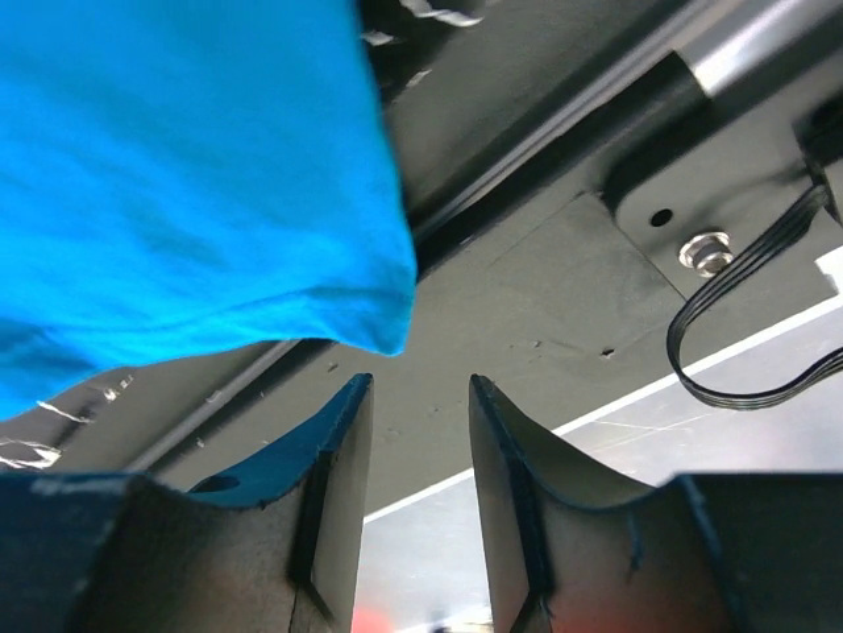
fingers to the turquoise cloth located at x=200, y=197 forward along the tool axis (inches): 1
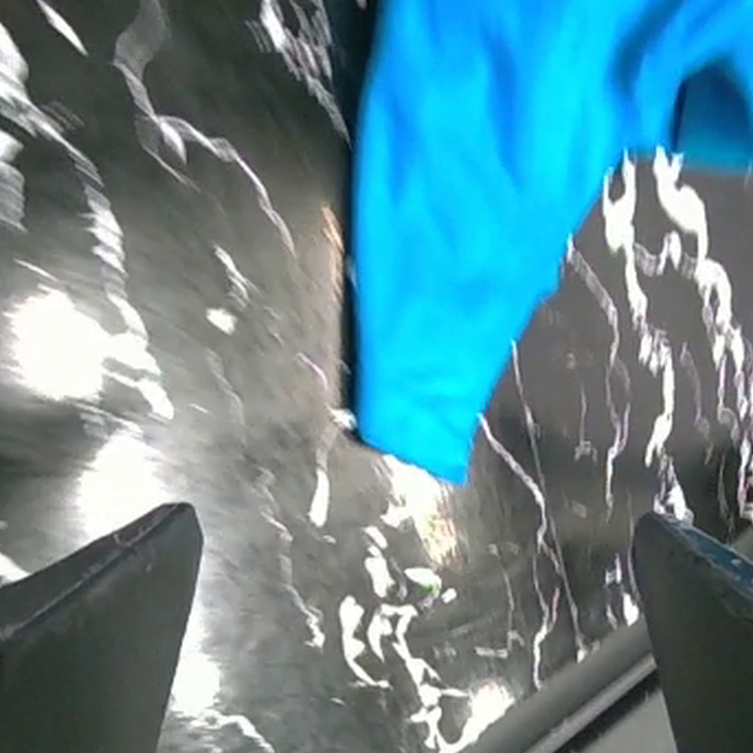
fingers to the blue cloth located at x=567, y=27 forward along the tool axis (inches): 7
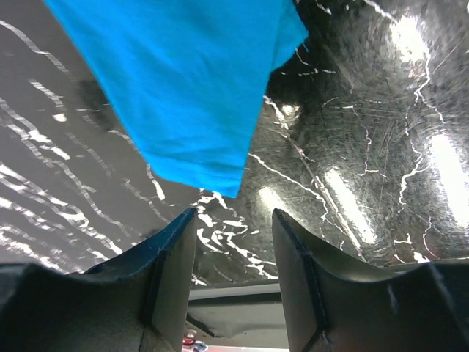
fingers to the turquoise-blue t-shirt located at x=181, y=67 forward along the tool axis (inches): 1
